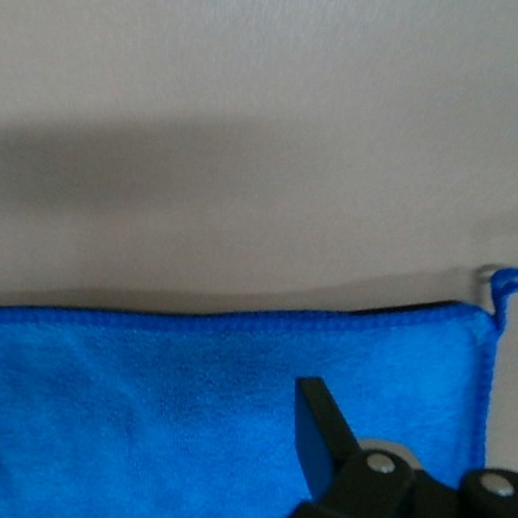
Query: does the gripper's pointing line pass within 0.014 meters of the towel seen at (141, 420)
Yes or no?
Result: no
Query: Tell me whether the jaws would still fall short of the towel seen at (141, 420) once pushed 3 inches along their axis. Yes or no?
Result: no
